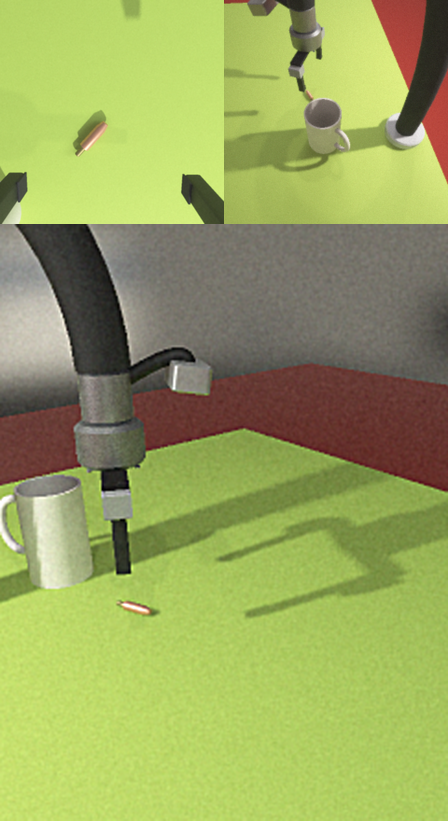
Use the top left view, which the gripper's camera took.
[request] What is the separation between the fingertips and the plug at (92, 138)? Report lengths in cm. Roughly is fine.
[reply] approximately 7 cm
